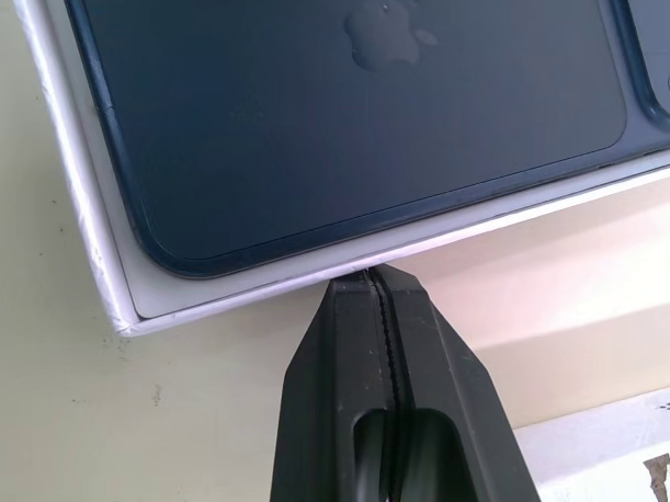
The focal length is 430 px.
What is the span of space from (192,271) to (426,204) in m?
0.050

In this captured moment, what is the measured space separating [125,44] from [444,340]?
0.268ft

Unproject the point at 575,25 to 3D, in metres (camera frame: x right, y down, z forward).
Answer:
(0.058, -0.054, 0.103)

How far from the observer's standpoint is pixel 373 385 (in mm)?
61

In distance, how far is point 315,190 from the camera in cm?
8.9

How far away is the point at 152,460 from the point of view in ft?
0.330

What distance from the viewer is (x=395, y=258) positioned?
0.092m

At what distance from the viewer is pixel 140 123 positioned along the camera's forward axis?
0.273 ft

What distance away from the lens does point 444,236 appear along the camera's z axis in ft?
0.303

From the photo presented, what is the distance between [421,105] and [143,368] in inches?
3.47

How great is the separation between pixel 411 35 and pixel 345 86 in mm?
19

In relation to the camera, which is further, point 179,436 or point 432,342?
point 179,436

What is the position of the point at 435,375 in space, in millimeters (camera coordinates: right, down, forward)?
(15, 18, 63)

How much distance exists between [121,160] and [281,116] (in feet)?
0.107

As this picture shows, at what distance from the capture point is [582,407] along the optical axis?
4.88 inches

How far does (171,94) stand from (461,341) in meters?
0.071

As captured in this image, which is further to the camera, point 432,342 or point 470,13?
point 470,13

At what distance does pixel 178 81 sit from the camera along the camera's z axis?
0.085 m

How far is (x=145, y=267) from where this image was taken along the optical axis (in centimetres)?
8.3

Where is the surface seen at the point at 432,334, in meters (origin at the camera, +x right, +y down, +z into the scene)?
(0.016, 0.013, 0.070)
